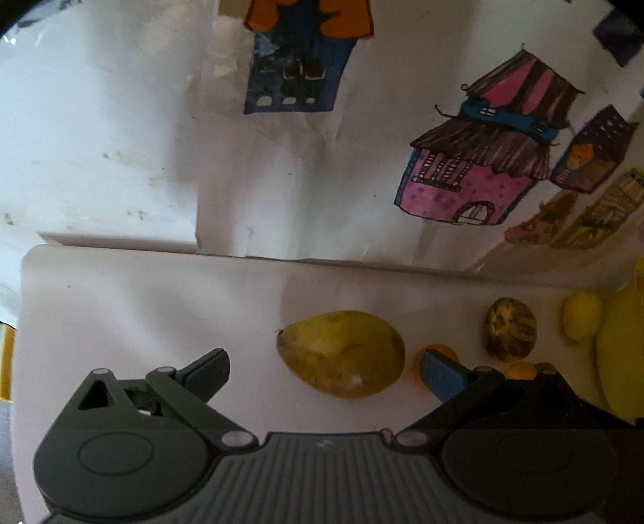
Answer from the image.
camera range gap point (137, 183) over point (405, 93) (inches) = 1.6
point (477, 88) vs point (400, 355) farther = point (400, 355)
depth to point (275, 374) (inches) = 7.1
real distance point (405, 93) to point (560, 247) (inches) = 7.5
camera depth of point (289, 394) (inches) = 7.0
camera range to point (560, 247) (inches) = 7.4
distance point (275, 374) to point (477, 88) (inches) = 7.4
